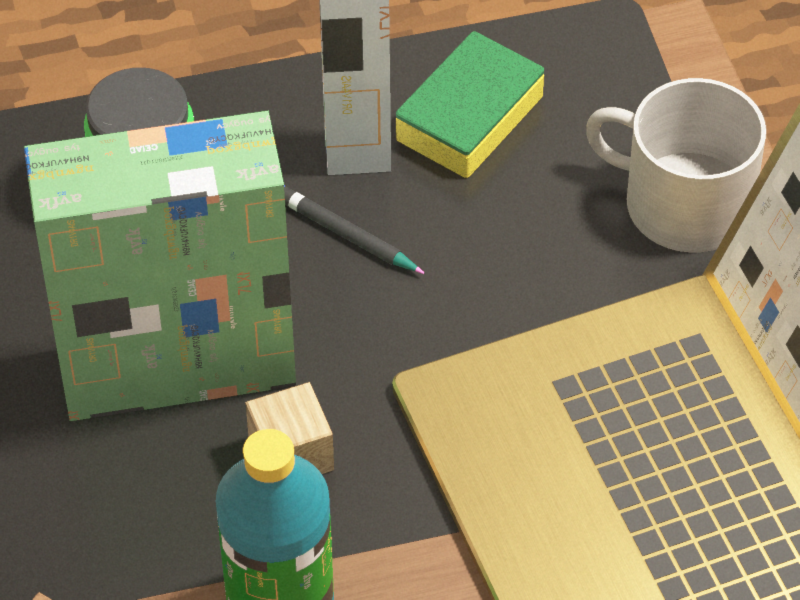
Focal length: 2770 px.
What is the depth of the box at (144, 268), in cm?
176.4
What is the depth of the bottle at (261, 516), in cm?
168.2
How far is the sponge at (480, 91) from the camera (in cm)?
210.3
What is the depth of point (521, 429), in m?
1.86
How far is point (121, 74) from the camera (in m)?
1.94
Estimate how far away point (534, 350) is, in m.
1.90
